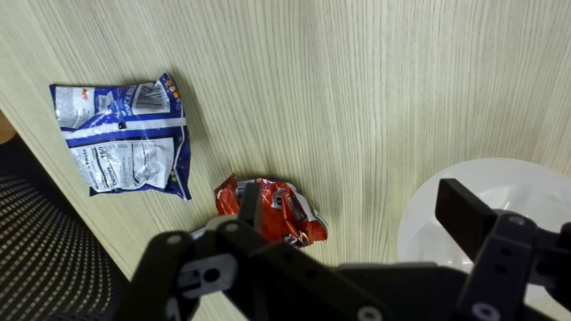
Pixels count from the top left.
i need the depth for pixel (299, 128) 35.7 cm
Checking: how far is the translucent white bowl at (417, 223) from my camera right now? 32.6 cm
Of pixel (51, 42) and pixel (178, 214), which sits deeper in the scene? Pixel (178, 214)
